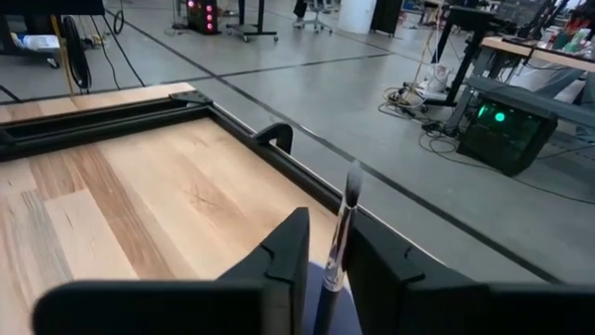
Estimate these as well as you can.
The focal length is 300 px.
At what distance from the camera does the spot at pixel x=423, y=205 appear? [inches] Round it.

73

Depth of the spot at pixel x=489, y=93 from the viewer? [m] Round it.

2.35

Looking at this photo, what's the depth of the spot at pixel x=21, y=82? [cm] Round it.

251

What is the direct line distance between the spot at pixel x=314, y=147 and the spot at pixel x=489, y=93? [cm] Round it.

145

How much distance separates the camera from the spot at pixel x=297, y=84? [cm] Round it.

327

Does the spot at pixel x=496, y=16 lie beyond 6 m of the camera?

no

